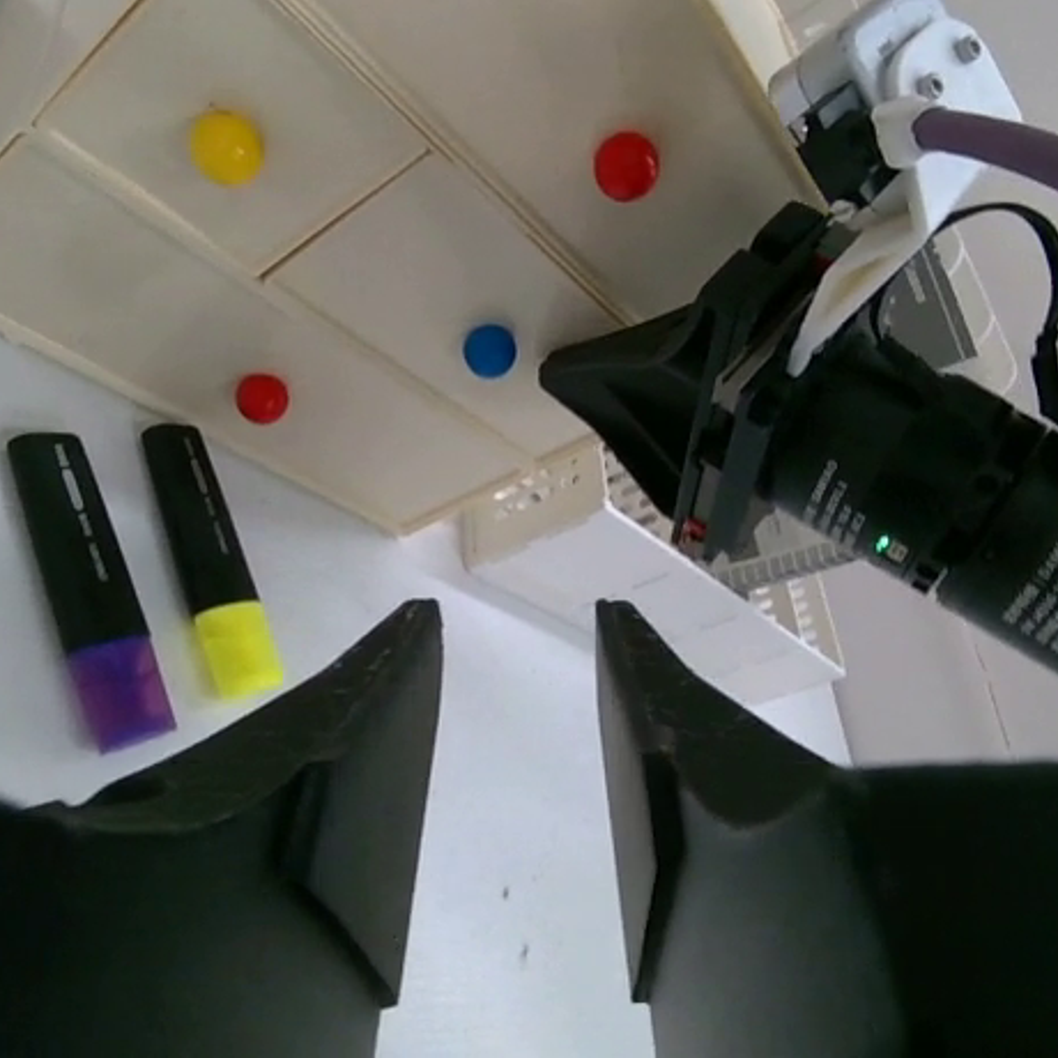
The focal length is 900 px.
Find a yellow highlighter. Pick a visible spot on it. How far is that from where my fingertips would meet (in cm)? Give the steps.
Where the fingertips would meet: pixel (511, 617), depth ≈ 14.9 cm
Yellow highlighter: pixel (212, 557), depth ≈ 32.0 cm
Ahead = object depth - fingertip depth = 32.0 - 14.9 = 17.1 cm
Right of the fingertips ≈ -11.3 cm
Down from the fingertips ≈ -0.2 cm
Distance = √(ahead² + right² + down²) = √(17.1² + (-11.3)² + (-0.2)²) = 20.5 cm
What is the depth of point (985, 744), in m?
0.832
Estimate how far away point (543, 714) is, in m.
0.478
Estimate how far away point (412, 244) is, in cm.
28.1
